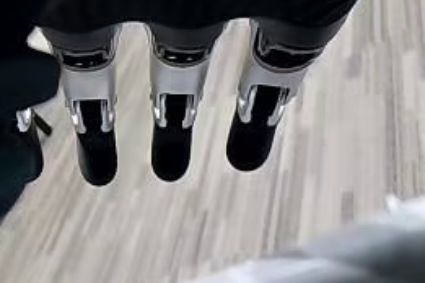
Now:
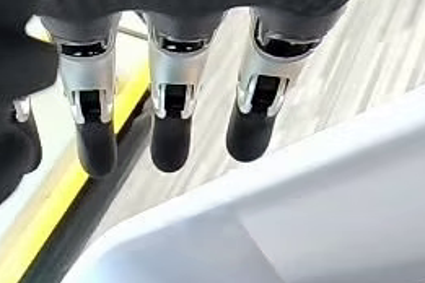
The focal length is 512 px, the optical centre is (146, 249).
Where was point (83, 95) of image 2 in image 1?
on the gripper
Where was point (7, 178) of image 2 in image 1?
on the gripper
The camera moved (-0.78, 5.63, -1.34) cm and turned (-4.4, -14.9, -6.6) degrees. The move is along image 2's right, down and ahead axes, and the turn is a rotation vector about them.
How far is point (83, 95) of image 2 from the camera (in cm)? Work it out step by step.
Match in image 1: it moves with the camera, so can't triangulate
Depth by eye: about 16.0 cm
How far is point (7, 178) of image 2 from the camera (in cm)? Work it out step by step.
Match in image 1: it moves with the camera, so can't triangulate
Depth by eye: about 6.4 cm
